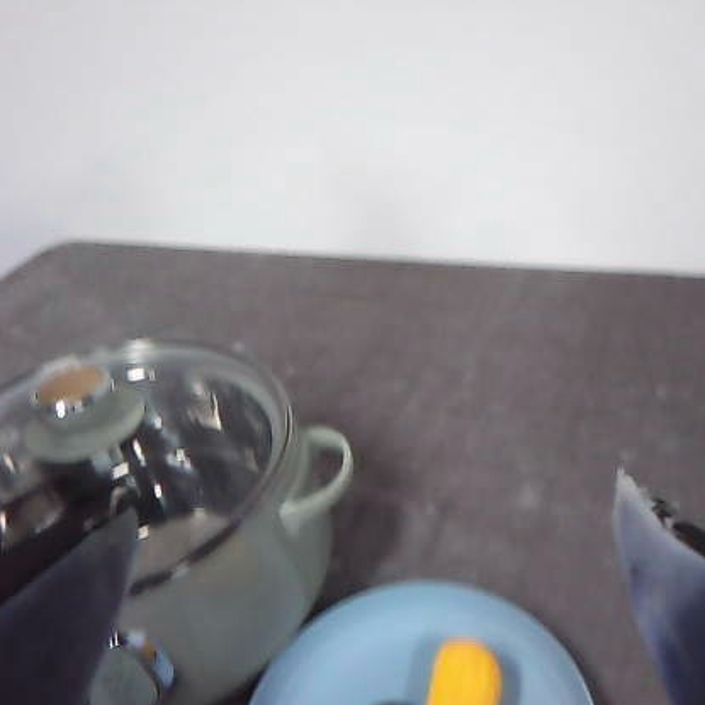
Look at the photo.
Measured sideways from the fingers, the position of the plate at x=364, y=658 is 0.9 centimeters to the left.
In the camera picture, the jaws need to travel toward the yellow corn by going down.
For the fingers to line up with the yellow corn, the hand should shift 4.8 centimeters to the right.
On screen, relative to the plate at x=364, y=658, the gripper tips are higher.
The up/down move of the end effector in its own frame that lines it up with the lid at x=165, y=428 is 17.2 centimeters down.
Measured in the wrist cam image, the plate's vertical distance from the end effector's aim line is 27.2 centimeters down.
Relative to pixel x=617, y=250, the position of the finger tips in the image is lower.
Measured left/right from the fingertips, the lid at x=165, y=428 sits 15.4 centimeters to the left.
